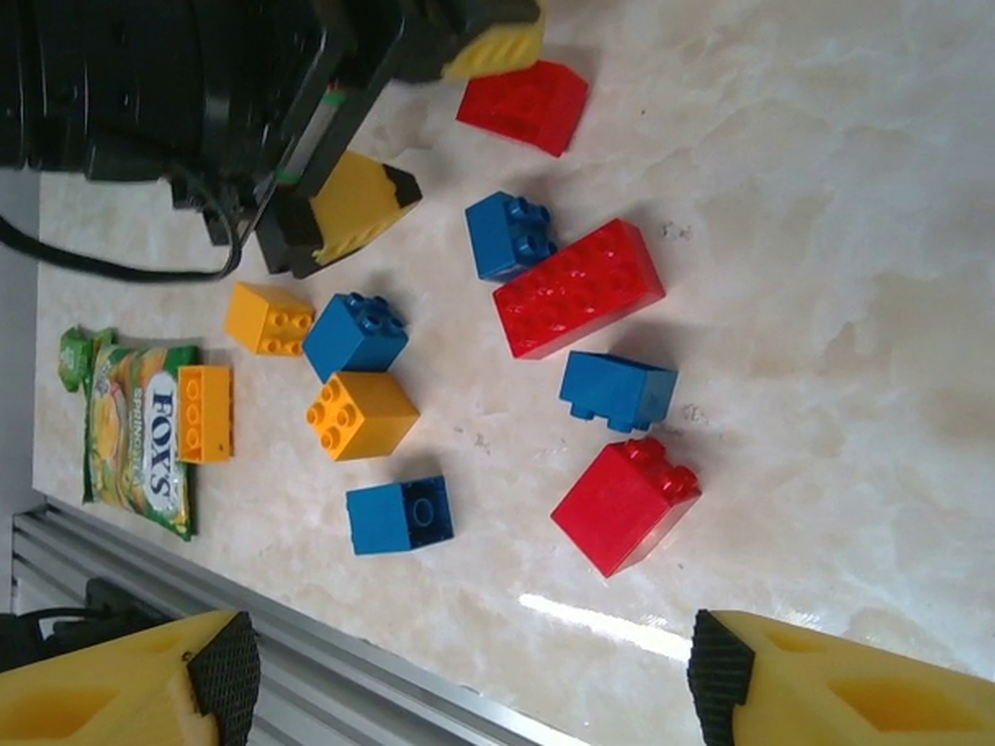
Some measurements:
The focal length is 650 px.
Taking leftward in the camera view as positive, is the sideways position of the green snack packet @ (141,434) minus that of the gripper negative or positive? positive
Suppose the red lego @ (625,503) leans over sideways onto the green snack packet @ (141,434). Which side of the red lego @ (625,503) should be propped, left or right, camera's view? left
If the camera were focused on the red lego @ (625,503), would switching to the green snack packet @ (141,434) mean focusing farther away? yes
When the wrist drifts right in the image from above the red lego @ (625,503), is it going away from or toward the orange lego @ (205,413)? away from
